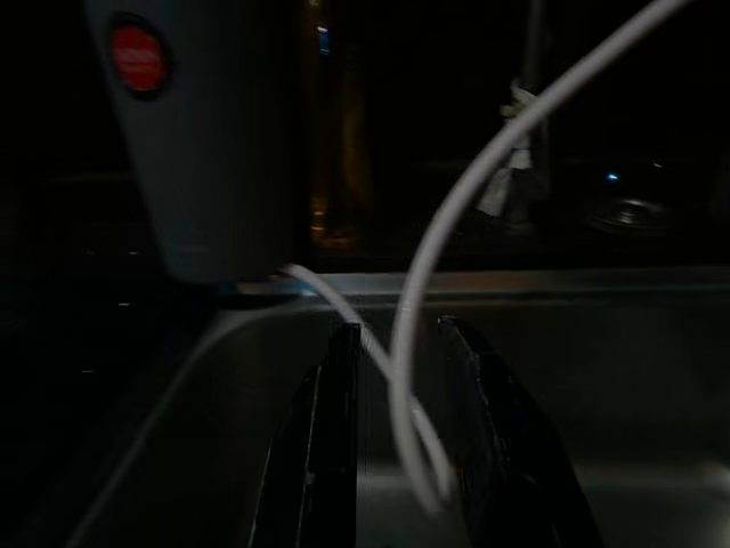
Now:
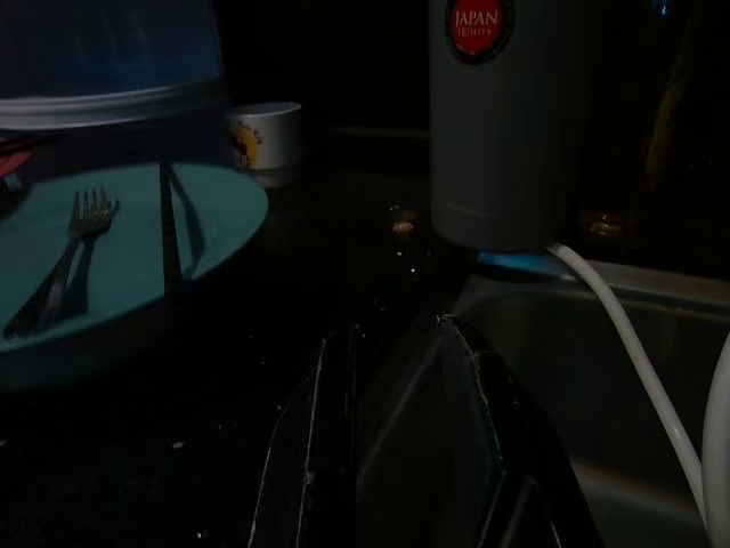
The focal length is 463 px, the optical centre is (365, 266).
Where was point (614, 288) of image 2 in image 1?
[348, 295]
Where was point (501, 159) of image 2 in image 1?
[206, 191]
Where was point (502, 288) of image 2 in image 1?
[247, 317]
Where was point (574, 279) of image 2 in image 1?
[314, 294]
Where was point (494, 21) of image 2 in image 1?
[155, 58]
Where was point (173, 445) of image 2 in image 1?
out of view
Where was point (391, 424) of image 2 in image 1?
[102, 500]
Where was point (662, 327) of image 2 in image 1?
[391, 322]
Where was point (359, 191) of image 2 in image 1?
[93, 242]
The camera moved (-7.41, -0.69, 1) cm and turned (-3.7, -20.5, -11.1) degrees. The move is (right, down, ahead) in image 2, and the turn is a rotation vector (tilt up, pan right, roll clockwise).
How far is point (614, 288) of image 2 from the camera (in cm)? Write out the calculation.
In image 1: (348, 295)
Lens distortion: small
Corrected for the turn = (348, 295) rotated by (3.7, 20.5, 11.1) degrees = (515, 278)
Disparity in x = 515 - 614 = -99 px
Pixels from centre = 515 - 365 = 150 px
Depth = (focal length × move right - pixels from centre × move ahead) / disparity = (463 × (-7.41) - 150 × 1) / (-99) = (-3430.83 - 150) / (-99) = -3580.83 / (-99) = 36.2 cm
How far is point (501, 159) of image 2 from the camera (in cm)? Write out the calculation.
In image 1: (206, 191)
Lens distortion: small
Corrected for the turn = (206, 191) rotated by (3.7, 20.5, 11.1) degrees = (395, 152)
Disparity in x = 395 - 501 = -106 px
Pixels from centre = 395 - 365 = 30 px
Depth = (focal length × move right - pixels from centre × move ahead) / disparity = (463 × (-7.41) - 30 × 1) / (-106) = (-3430.83 - 30) / (-106) = -3460.83 / (-106) = 32.6 cm
